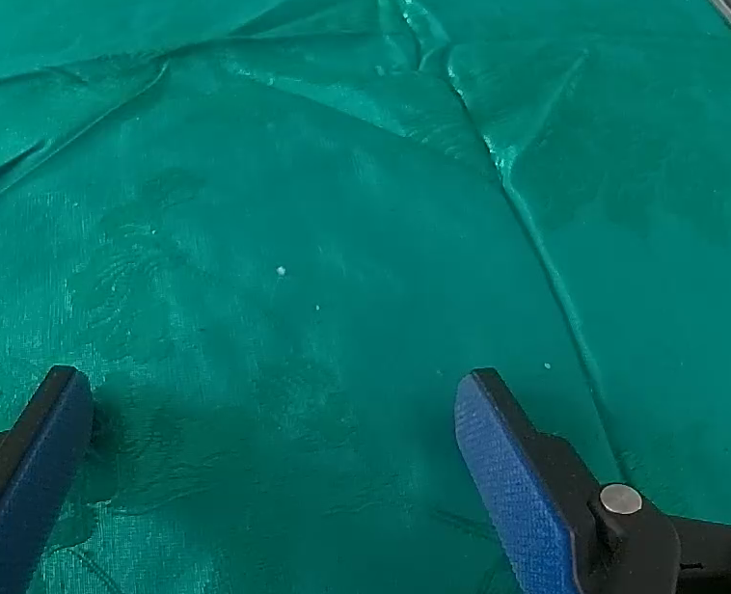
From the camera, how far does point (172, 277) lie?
0.455 ft

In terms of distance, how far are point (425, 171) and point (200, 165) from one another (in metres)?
0.064

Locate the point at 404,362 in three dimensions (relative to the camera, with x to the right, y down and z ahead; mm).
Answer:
(9, 15, 136)

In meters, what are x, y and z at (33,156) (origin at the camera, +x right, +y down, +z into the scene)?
(-0.098, -0.040, 0.153)

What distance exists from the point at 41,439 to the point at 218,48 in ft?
0.492

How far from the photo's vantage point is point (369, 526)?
11.6 cm

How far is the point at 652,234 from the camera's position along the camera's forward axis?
166 mm

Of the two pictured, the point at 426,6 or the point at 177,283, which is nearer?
the point at 177,283

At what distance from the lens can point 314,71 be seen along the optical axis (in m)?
0.185

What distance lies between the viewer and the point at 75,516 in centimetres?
10.6

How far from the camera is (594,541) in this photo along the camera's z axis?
7.6 centimetres

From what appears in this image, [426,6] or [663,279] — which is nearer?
[663,279]

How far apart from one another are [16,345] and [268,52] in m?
0.126

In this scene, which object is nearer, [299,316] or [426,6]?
[299,316]

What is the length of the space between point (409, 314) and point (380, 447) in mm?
34

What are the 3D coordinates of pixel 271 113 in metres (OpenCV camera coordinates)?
(-0.028, -0.056, 0.173)

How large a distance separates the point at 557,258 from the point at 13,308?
0.142 meters

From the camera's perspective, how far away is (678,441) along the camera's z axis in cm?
13.2

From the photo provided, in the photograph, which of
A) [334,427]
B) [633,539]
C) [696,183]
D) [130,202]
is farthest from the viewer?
[696,183]

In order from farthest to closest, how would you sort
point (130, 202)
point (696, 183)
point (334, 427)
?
point (696, 183) → point (130, 202) → point (334, 427)

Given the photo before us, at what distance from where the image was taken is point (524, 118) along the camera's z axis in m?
0.185

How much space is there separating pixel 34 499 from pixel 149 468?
37mm

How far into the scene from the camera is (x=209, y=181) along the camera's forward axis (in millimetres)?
156
